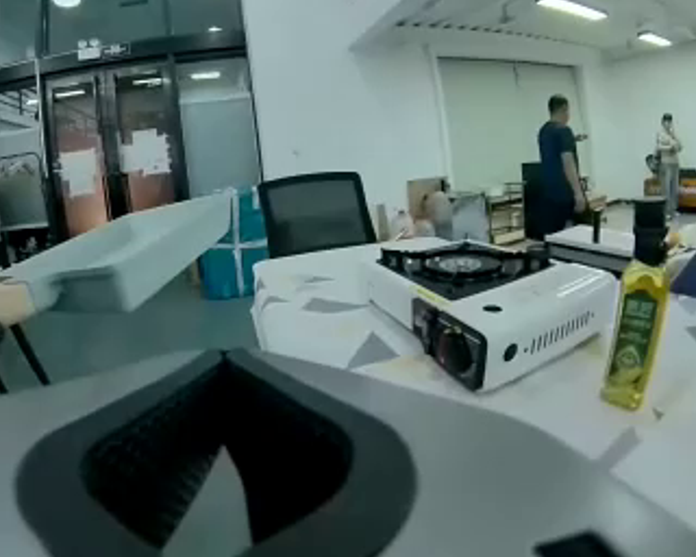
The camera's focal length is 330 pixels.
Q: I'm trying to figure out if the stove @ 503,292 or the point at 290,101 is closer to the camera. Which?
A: The stove @ 503,292
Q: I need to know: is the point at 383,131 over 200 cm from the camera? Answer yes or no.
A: Yes
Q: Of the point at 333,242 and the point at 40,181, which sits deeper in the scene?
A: The point at 40,181
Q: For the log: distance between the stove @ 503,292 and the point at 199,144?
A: 275 cm
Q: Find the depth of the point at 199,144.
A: 243 cm
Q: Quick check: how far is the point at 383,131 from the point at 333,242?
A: 220 cm
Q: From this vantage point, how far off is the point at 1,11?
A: 124 cm
